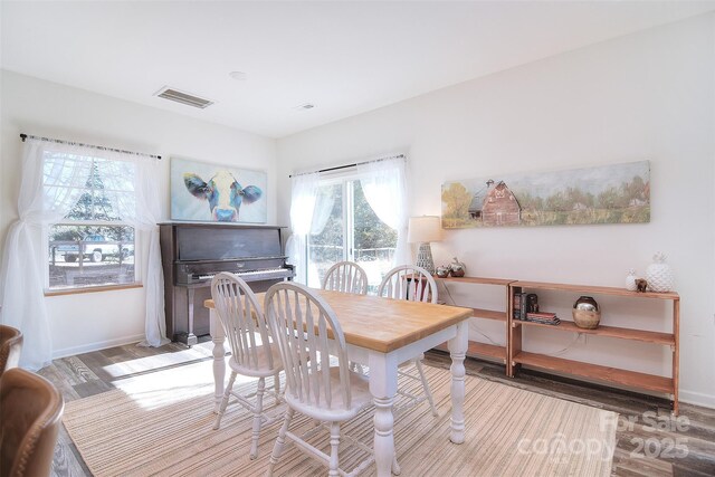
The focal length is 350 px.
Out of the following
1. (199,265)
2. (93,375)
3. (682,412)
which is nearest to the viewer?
(682,412)

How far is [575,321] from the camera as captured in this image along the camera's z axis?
2613mm

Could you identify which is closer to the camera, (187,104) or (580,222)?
(580,222)

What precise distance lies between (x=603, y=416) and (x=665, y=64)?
2.49 meters

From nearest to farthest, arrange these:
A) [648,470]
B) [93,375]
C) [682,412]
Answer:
[648,470] → [682,412] → [93,375]

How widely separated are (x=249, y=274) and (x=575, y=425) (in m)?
3.38

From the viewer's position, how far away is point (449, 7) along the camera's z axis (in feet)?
7.57

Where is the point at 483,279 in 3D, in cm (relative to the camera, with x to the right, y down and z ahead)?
(112, 37, 309)

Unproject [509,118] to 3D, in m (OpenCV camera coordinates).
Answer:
(1.38, -1.08, 3.15)

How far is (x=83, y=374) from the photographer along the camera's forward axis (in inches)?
117

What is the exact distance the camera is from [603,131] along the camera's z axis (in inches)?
106

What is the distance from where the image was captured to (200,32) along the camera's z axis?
257 centimetres

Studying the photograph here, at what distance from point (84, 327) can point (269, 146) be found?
10.5 feet

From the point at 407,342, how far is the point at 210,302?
4.50 feet

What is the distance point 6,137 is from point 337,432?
3.85 m

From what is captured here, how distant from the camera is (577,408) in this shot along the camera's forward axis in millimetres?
2350

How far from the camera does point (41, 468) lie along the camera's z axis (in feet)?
2.10

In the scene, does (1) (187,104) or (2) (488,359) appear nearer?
(2) (488,359)

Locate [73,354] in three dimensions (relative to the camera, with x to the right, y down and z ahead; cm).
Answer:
(-280, 115, 342)

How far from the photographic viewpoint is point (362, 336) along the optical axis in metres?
1.49

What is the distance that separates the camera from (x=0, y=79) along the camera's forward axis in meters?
3.07

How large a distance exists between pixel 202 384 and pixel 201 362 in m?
0.55

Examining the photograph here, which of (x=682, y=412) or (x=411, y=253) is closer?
(x=682, y=412)
